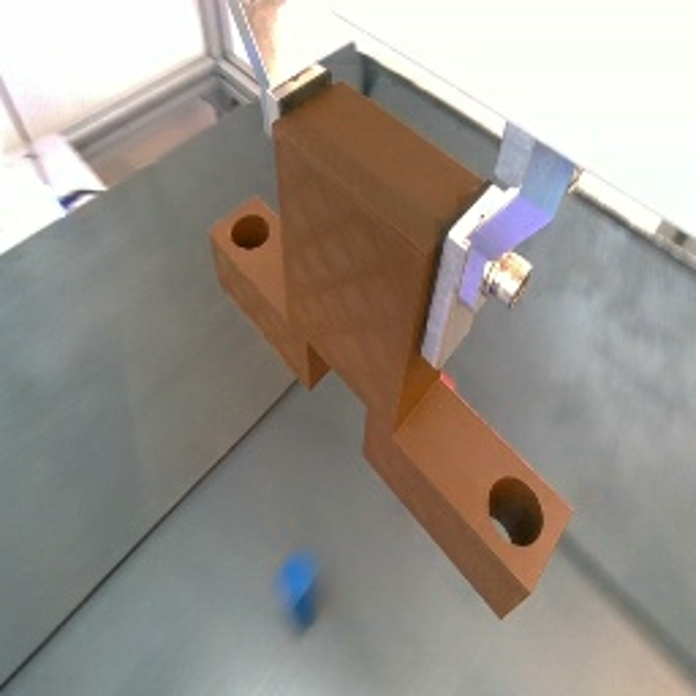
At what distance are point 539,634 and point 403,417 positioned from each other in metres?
0.288

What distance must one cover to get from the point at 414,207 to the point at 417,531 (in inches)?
12.76

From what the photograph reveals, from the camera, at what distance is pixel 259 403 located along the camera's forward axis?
0.443 meters

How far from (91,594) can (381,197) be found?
1.267 ft

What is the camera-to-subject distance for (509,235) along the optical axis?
0.101 m

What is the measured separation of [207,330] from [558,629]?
1.220ft

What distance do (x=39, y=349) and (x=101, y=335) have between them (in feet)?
0.146

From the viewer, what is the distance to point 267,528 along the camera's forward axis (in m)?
0.397

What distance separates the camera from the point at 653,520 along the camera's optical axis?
0.354m

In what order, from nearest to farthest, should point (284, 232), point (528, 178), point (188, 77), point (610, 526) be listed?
point (528, 178)
point (284, 232)
point (610, 526)
point (188, 77)

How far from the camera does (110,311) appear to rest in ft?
1.177

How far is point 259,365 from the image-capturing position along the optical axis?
0.439m

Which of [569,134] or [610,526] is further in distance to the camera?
[610,526]

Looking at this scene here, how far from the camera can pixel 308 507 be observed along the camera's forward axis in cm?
40.8

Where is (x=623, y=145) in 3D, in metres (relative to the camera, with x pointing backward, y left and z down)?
(-0.064, -0.043, -0.023)

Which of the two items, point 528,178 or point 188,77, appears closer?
point 528,178

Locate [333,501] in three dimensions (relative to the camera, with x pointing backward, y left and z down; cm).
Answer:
(-41.0, 0.7, 10.9)

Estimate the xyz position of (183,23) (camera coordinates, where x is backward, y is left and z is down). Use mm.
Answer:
(-733, 272, -428)

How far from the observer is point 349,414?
0.453 m

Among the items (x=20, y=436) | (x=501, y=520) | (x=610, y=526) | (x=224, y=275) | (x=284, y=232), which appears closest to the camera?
(x=284, y=232)

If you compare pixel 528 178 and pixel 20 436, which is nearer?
pixel 528 178

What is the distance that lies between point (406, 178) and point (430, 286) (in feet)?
0.083

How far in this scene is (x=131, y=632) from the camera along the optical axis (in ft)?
1.165
